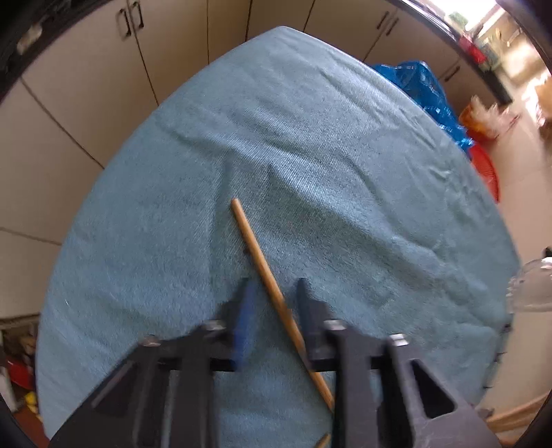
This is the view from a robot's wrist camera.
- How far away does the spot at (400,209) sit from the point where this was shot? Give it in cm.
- 15 cm
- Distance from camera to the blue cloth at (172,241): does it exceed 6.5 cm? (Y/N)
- Y
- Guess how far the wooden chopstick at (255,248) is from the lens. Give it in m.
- 0.12 m
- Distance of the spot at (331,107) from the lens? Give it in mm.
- 153 mm
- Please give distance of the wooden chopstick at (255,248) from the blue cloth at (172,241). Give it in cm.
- 5 cm
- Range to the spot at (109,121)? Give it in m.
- 0.55 m
